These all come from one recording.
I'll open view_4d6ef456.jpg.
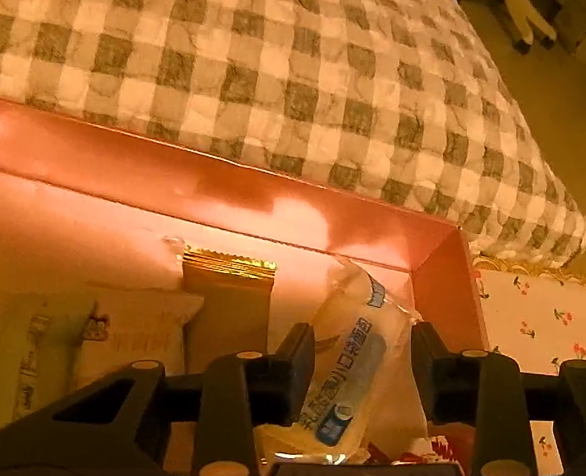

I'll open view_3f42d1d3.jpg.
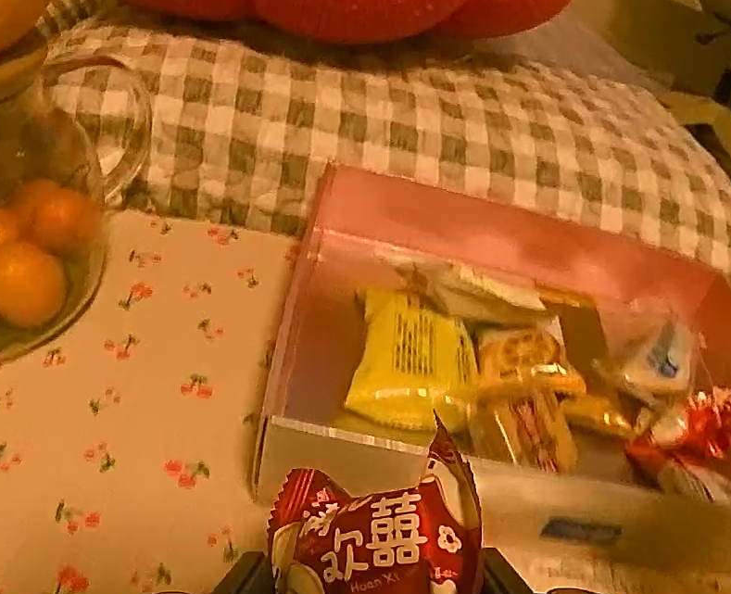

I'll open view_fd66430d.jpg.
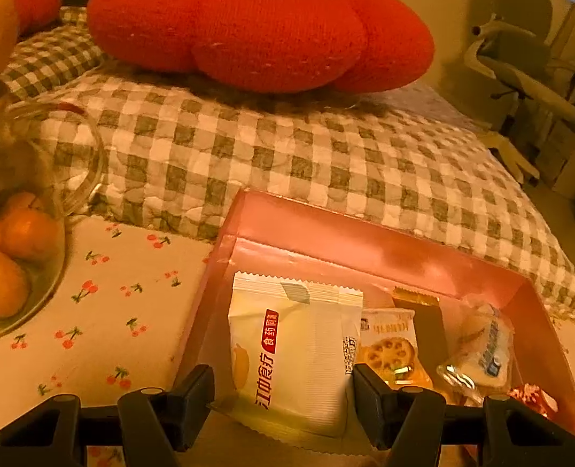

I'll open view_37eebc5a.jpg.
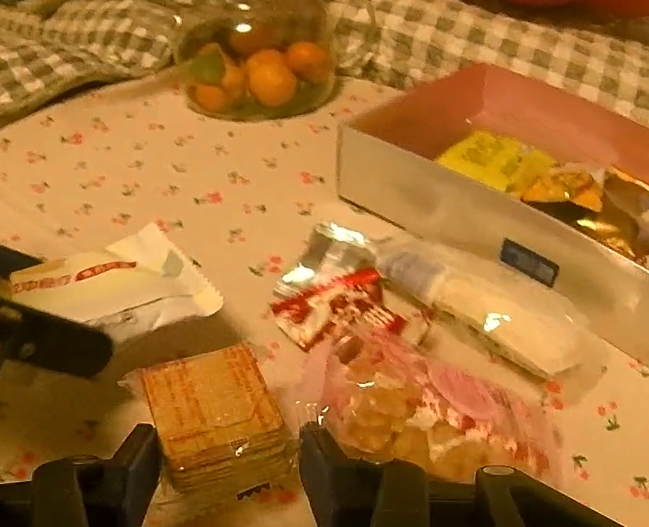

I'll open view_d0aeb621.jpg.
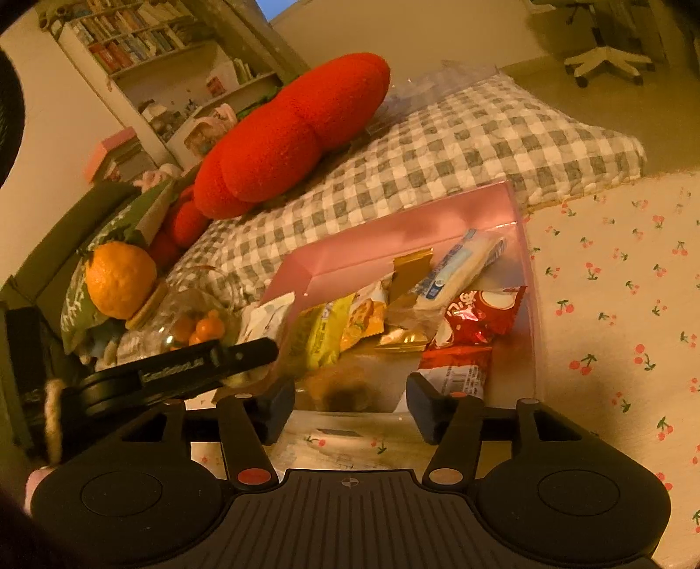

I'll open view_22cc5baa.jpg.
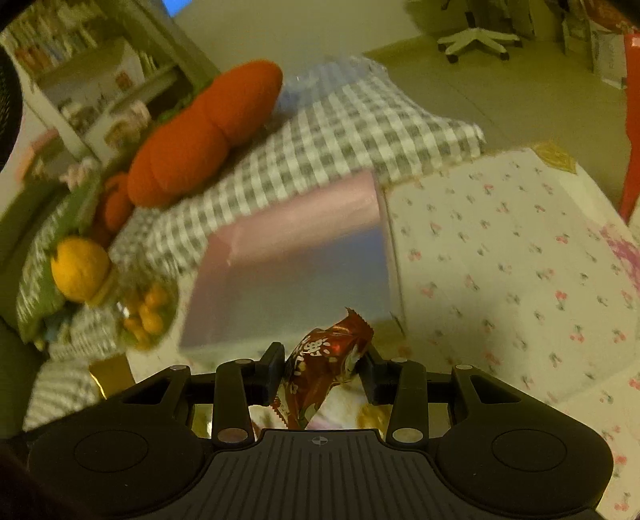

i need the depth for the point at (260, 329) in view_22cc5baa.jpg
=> 13.3 inches
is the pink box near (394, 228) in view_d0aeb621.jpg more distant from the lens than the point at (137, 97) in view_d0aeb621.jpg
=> no
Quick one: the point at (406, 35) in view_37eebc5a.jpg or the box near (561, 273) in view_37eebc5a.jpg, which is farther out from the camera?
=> the point at (406, 35) in view_37eebc5a.jpg
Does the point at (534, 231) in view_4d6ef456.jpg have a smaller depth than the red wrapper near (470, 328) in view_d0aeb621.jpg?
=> no
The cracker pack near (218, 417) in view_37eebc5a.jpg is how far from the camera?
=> 5.2 inches
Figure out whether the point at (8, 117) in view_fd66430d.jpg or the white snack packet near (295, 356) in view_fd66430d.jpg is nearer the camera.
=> the white snack packet near (295, 356) in view_fd66430d.jpg
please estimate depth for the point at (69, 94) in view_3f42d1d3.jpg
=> 14.2 inches
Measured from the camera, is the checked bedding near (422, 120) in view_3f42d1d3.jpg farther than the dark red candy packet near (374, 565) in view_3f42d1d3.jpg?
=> yes
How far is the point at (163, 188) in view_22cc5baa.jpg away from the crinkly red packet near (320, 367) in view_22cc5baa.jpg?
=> 17.3 inches
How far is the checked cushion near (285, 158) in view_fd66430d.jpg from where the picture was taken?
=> 12.0 inches
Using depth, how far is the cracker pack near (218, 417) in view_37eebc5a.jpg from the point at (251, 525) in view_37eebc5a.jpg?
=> 2.5 inches
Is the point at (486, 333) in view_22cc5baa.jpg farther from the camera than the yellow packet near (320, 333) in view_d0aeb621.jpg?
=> no
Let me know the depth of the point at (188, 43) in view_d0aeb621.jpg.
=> 54.1 inches
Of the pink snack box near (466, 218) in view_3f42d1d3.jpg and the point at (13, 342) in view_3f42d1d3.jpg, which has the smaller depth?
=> the point at (13, 342) in view_3f42d1d3.jpg
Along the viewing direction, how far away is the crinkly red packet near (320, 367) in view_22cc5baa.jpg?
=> 4.7 inches
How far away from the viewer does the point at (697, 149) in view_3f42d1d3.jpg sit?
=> 20.0 inches
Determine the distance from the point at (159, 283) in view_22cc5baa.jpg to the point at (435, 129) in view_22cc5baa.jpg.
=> 18.9 inches
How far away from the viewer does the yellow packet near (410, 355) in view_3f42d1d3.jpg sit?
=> 11.7 inches
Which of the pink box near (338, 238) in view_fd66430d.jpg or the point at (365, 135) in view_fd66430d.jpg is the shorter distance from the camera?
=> the pink box near (338, 238) in view_fd66430d.jpg
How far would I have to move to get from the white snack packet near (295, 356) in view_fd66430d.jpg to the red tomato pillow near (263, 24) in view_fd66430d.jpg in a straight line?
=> 9.1 inches
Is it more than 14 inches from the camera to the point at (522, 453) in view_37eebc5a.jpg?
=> no
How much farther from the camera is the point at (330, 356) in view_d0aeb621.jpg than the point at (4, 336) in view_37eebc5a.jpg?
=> 5.3 inches
